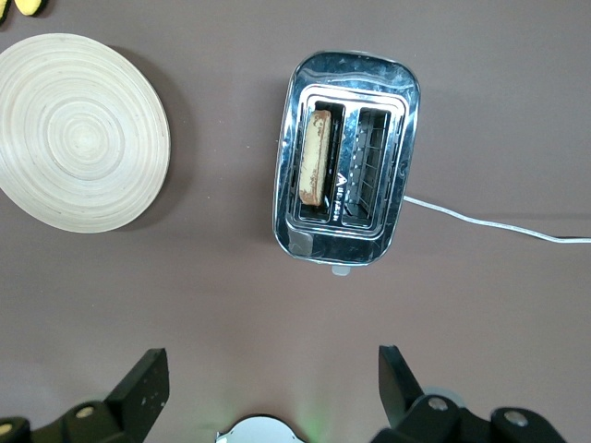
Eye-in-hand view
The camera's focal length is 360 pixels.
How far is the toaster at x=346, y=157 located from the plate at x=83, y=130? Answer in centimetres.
I get 44.5 cm.
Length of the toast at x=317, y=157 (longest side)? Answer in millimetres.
101 mm, roughly.
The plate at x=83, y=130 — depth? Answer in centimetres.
I'd estimate 57.9 cm.
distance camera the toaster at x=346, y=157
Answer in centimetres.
Maybe 41.5 cm.
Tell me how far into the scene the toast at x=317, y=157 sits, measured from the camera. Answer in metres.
Depth: 0.376 m.
